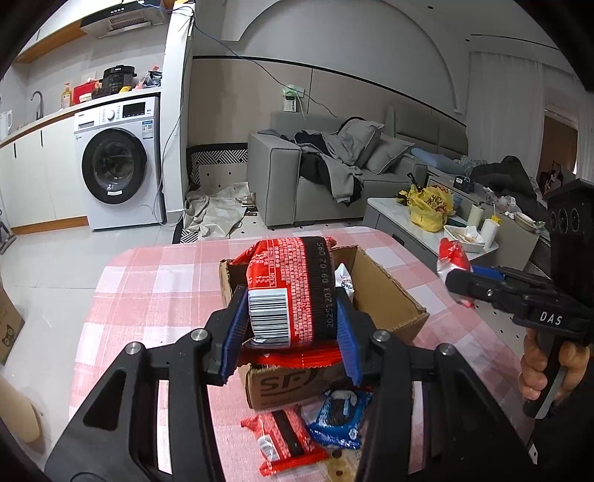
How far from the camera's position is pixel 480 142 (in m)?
3.360

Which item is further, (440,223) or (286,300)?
(440,223)

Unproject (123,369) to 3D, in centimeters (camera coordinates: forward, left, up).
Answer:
(5.0, 5.7, -4.6)

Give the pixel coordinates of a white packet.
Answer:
(343, 279)

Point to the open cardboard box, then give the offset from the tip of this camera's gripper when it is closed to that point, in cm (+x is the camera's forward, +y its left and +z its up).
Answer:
(386, 292), offset (21.4, -15.1, -6.2)

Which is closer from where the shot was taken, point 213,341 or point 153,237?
point 213,341

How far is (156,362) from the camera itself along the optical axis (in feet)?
0.201

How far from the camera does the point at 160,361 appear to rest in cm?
6.2

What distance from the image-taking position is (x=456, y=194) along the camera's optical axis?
5.203 feet

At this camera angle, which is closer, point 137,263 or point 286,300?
point 286,300

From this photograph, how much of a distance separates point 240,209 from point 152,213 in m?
0.822

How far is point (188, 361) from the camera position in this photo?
0.197ft

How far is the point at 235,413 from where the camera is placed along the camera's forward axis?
0.237 metres

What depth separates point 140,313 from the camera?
14.21 inches

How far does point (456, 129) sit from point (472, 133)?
62.3cm

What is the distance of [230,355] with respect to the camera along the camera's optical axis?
72 millimetres

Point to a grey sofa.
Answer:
(315, 201)

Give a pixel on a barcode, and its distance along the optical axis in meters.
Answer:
(269, 317), 0.104 meters

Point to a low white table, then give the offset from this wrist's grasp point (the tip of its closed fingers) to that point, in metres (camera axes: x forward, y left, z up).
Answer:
(405, 221), offset (1.155, -0.685, 0.111)

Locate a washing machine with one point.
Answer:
[118, 163]

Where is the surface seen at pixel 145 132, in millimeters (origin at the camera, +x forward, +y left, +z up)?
(1377, 1149, 785)

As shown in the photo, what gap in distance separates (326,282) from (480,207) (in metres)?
1.840

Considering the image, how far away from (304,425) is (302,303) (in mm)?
234
